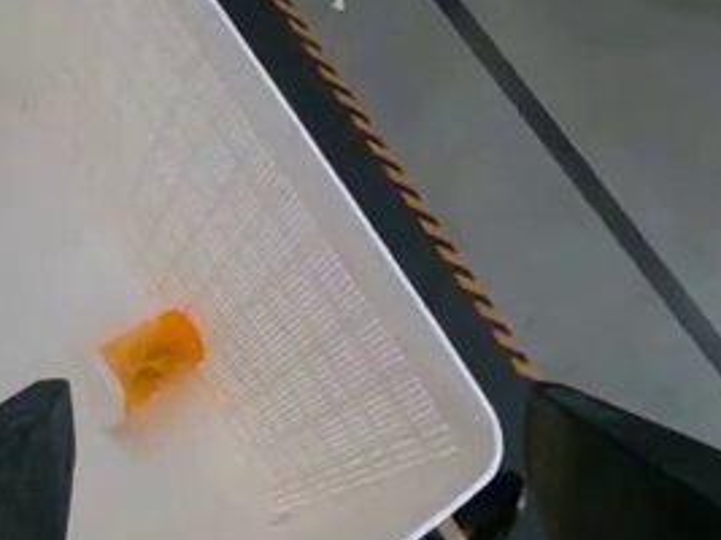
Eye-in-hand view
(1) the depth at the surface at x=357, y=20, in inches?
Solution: 80.0 inches.
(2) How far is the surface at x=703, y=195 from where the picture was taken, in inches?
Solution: 88.3 inches.
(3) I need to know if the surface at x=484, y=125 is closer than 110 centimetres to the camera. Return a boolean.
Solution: False
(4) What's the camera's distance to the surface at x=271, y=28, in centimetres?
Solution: 183.6 centimetres.
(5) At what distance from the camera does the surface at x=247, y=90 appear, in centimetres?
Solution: 41.0 centimetres.
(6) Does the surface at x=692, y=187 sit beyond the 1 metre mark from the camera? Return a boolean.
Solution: True
